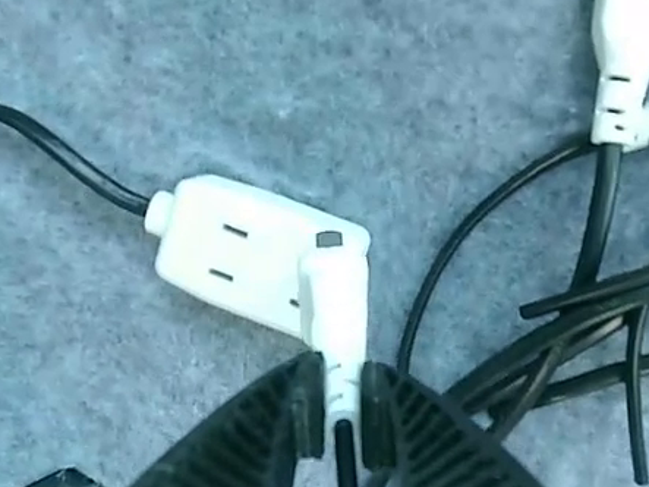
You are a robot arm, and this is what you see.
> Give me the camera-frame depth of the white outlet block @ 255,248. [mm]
About 169 mm
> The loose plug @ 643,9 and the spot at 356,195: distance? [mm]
About 82 mm
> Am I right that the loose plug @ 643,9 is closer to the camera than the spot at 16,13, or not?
Yes
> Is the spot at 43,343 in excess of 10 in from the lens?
No
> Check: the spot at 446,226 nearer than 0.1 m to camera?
No
